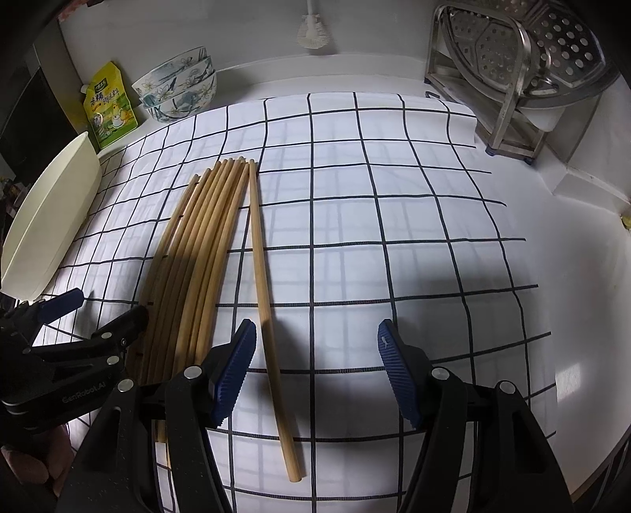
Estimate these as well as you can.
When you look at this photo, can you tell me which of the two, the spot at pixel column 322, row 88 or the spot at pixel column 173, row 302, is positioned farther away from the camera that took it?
The spot at pixel column 322, row 88.

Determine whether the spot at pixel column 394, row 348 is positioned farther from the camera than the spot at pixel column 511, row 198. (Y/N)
N.

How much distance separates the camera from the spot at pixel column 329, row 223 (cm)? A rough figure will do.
16 centimetres.

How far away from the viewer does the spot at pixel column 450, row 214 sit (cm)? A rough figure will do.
16 centimetres.

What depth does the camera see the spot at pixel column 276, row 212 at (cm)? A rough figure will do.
17 centimetres.

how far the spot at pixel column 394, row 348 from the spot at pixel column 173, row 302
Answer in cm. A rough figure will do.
14 centimetres.

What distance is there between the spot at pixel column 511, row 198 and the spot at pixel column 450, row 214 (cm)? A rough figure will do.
9 centimetres.

